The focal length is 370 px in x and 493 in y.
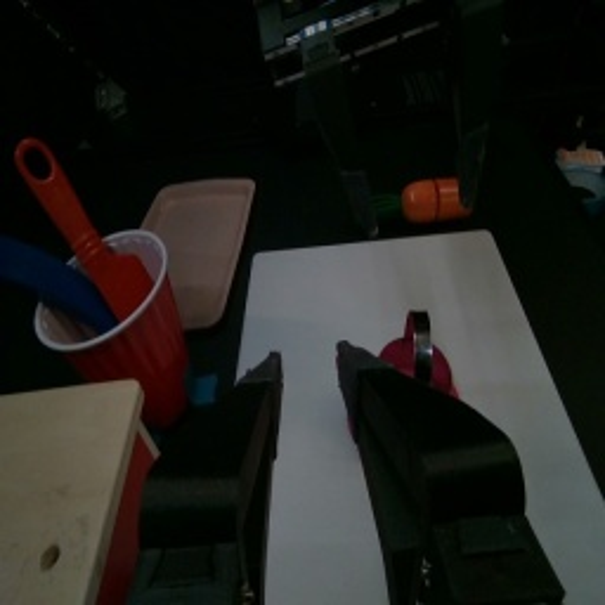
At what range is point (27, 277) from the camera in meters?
0.240

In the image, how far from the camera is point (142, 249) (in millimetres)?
293

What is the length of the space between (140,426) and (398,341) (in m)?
0.169

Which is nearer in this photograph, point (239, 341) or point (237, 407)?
point (237, 407)

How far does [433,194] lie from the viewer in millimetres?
378

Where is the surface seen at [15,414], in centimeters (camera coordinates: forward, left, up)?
(20.5, 16.2, -4.7)

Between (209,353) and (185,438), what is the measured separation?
0.272m

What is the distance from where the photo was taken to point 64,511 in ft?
0.556

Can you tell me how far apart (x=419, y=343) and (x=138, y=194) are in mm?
456

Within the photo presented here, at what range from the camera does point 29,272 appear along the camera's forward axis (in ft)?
0.796

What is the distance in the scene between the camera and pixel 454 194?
377 millimetres

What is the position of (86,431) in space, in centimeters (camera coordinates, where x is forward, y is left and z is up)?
(19.2, 11.4, -5.1)

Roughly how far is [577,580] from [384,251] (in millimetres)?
249

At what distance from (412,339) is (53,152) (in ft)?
1.924

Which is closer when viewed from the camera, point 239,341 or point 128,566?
point 128,566

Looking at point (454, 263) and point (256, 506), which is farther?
point (454, 263)

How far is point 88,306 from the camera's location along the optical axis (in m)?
0.270

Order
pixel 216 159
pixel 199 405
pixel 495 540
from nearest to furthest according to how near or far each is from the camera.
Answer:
pixel 495 540, pixel 199 405, pixel 216 159

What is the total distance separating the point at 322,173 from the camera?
0.489 meters

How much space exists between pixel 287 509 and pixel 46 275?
206 millimetres

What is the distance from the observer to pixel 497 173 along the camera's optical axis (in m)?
0.436

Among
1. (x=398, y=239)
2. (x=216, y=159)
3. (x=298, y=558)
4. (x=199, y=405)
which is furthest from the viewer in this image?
(x=216, y=159)

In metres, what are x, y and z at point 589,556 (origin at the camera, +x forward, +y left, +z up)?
(0.216, -0.170, -0.113)
